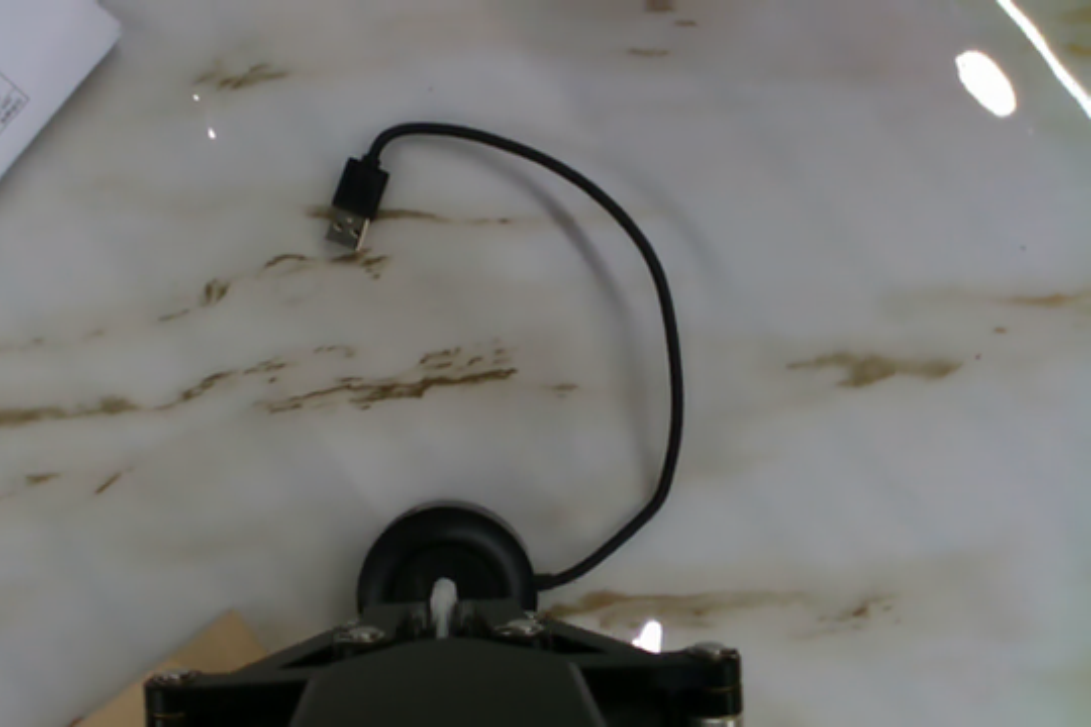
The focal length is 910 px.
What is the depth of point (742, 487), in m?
0.31
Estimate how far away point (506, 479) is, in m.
0.32
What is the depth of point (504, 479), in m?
0.32
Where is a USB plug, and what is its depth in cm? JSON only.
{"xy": [356, 200], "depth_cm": 31.6}
